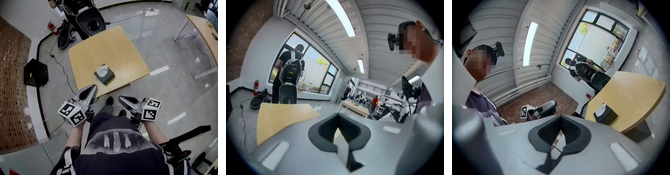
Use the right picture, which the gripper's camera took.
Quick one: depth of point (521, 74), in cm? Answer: I'd estimate 165.6 cm.
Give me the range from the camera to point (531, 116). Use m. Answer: I'd estimate 0.196 m.
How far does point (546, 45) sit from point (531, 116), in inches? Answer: Around 93.2 in.
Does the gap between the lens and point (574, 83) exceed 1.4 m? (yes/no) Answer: yes
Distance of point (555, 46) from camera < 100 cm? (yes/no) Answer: no
